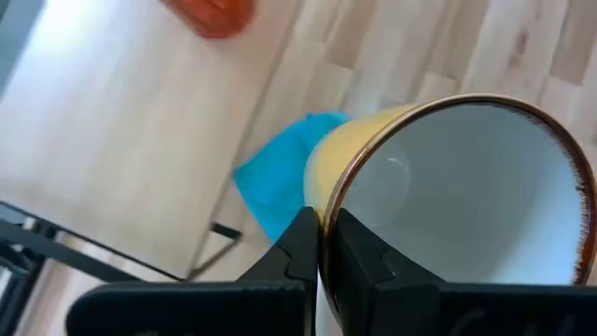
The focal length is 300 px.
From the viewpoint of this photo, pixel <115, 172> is 218mm away.
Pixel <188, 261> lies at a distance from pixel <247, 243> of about 139mm.
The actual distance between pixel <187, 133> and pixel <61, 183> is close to 99mm.
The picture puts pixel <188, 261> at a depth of 212mm.
